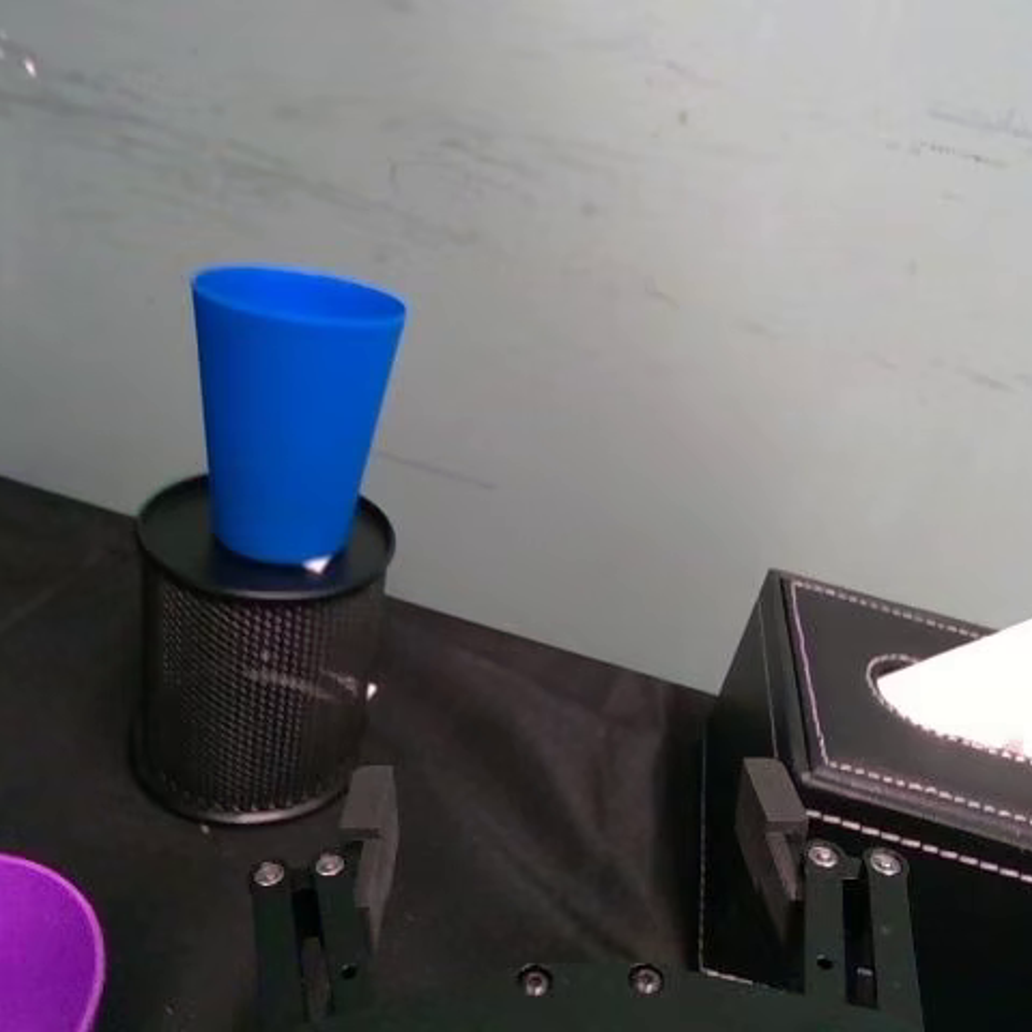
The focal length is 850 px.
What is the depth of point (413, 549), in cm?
73.9
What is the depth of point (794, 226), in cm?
55.8
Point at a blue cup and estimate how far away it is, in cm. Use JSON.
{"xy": [295, 345], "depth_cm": 22.6}
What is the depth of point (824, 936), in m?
0.125
